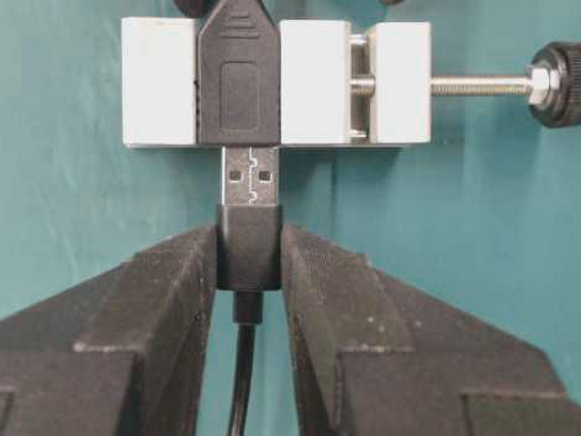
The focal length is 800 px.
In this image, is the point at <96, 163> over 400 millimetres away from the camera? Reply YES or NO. NO
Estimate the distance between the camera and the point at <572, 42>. 174 millimetres
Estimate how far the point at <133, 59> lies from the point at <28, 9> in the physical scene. 36 millimetres
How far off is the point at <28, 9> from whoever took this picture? 167 millimetres
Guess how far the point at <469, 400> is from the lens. 76 millimetres
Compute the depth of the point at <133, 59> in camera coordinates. 147 millimetres
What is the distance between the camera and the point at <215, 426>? 179 millimetres
